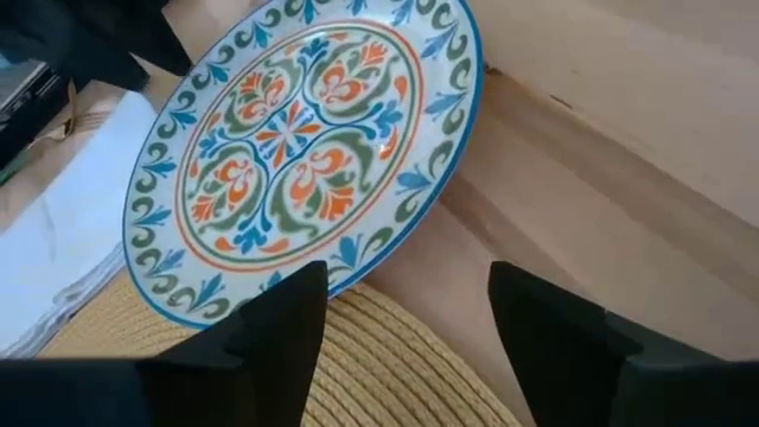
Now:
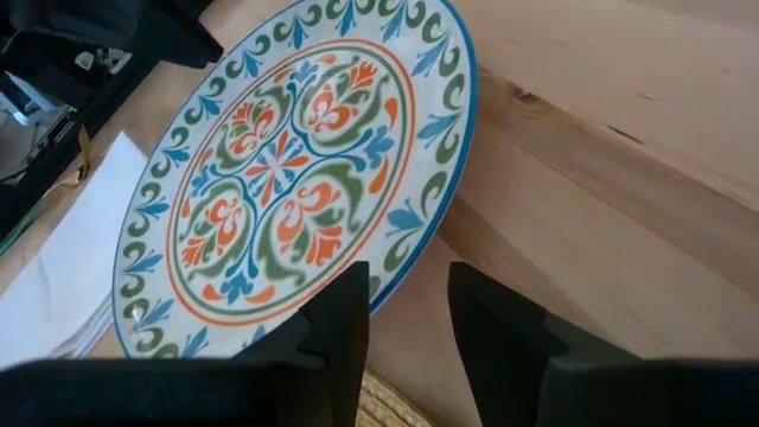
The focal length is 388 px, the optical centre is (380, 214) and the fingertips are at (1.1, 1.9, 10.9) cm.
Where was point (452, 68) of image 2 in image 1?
[459, 53]
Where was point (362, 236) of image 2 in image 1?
[373, 195]
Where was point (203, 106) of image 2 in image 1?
[210, 72]
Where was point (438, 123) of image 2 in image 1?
[444, 101]
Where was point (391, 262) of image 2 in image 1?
[402, 215]
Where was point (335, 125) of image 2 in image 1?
[345, 97]
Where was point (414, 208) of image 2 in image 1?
[422, 171]
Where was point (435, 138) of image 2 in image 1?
[442, 113]
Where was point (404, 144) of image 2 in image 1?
[413, 117]
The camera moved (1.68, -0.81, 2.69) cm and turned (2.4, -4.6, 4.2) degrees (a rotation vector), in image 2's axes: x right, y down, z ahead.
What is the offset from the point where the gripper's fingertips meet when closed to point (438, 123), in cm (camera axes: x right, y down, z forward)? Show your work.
Match in image 1: (444, 101)
Lens distortion: small
With the camera's turn undone = (444, 101) rotated by (-2.4, 4.6, -4.2) degrees = (468, 111)
Disparity in x = 468 - 438 = 30 px
Pixels from centre = 468 - 380 = 88 px
Depth = (focal length · move right - pixels from centre · move ahead) / disparity = (388 · 1.68 - 88 · 2.69) / 30 = (651.84 - 236.72) / 30 = 415.12 / 30 = 13.8 cm
Right of the camera = (x - centre x) · depth / focal length = (438 - 380) · 13.8 / 388 = 2.1 cm
Down from the camera = (y - centre y) · depth / focal length = (123 - 214) · 13.8 / 388 = -3.2 cm
Offset = (right, down, depth) - fingertips = (2.1, -3.2, 13.8) - (1.1, 1.9, 10.9) = (1.0, -5.1, 2.9) cm
Would the fingertips close on that exact spot? no
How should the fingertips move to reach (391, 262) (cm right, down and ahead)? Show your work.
Match in image 1: (402, 215)
Lens distortion: small
With the camera's turn undone = (402, 215) rotated by (-2.4, 4.6, -4.2) degrees = (434, 229)
Disparity in x = 434 - 391 = 43 px
Pixels from centre = 434 - 380 = 54 px
Depth = (focal length · move right - pixels from centre · move ahead) / disparity = (388 · 1.68 - 54 · 2.69) / 43 = (651.84 - 145.26) / 43 = 506.58 / 43 = 11.8 cm
Right of the camera = (x - centre x) · depth / focal length = (391 - 380) · 11.8 / 388 = 0.3 cm
Down from the camera = (y - centre y) · depth / focal length = (262 - 214) · 11.8 / 388 = 1.5 cm
Offset = (right, down, depth) - fingertips = (0.3, 1.5, 11.8) - (1.1, 1.9, 10.9) = (-0.8, -0.4, 0.9) cm
Would the fingertips close on that exact spot? maybe
